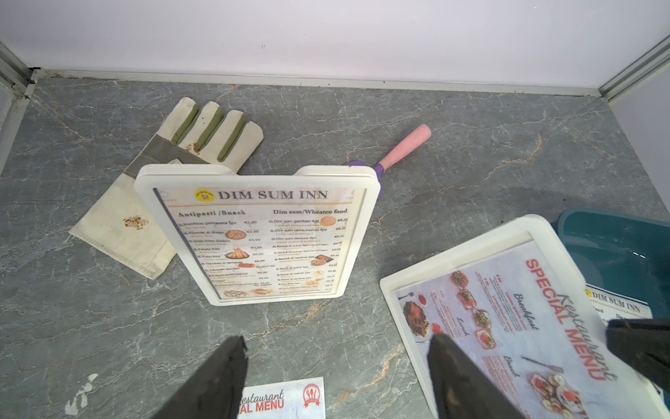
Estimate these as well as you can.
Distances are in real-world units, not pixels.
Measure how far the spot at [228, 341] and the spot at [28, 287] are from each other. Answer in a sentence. It comes to 40.7 centimeters.
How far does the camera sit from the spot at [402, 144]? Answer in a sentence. It's 44.1 centimeters away.
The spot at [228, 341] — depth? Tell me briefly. 8.9 centimeters, roughly.
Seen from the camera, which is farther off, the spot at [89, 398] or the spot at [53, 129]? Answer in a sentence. The spot at [53, 129] is the farther one.
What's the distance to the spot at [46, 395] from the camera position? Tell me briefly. About 28.5 centimeters from the camera.
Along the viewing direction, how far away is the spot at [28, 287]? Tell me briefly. Looks like 31.5 centimeters.
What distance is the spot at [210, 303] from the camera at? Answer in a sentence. It's 33.8 centimeters away.
